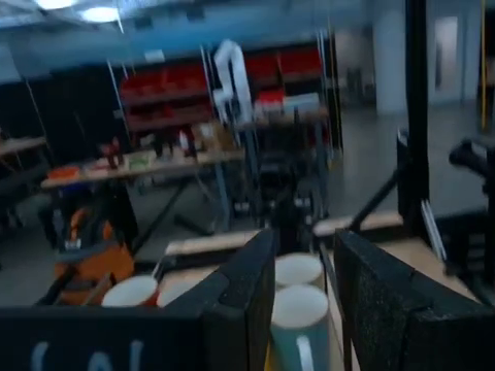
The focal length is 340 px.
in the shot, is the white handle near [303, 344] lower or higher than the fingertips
Lower.
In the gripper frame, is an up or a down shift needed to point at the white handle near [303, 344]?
Down.
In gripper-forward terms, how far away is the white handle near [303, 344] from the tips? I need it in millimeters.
Approx. 253mm.
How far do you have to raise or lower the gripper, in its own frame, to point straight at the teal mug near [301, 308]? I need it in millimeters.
Down: 277mm.
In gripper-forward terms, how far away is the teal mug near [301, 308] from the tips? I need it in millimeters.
Approx. 305mm.
